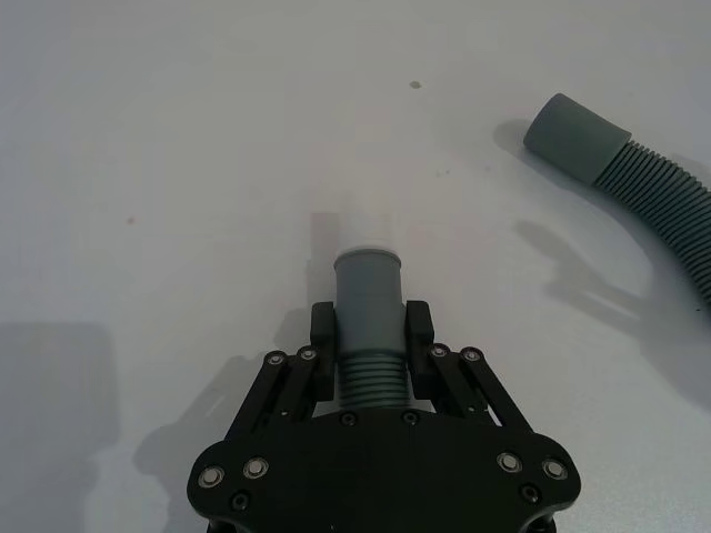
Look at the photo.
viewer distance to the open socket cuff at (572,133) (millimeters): 174
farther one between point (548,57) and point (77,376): point (548,57)
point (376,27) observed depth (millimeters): 219
